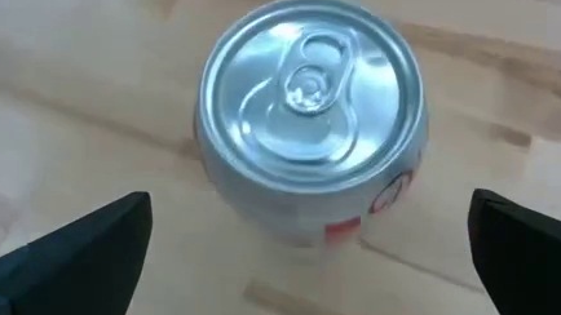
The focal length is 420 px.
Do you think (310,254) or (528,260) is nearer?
(528,260)

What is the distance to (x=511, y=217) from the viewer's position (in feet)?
0.309

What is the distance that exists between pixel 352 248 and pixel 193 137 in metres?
0.105

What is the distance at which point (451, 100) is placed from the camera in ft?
0.766

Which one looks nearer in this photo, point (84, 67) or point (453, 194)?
point (453, 194)

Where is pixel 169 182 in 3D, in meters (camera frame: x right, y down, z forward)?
(-0.060, 0.014, 0.228)

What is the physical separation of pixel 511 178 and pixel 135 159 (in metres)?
0.201

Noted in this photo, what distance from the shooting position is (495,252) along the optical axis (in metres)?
0.101

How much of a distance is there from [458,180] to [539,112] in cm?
6.1

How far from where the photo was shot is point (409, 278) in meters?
0.205

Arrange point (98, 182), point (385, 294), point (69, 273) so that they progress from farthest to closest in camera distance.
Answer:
point (98, 182) > point (385, 294) > point (69, 273)

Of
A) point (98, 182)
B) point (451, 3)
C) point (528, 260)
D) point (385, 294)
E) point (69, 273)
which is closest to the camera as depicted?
point (69, 273)

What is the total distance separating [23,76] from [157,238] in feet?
0.454

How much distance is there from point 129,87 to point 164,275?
112 mm

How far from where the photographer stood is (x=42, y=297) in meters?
0.063

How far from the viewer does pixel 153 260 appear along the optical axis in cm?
21.5

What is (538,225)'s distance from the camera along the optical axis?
8.8cm

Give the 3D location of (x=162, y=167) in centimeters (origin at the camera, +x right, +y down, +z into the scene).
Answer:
(-6.5, 0.5, 23.1)

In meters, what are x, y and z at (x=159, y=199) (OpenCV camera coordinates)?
(-0.065, 0.022, 0.225)

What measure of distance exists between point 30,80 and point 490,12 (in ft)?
0.932

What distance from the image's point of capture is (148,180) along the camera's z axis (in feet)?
0.752

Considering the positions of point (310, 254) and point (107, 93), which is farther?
point (107, 93)

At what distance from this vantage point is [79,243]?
0.244 feet
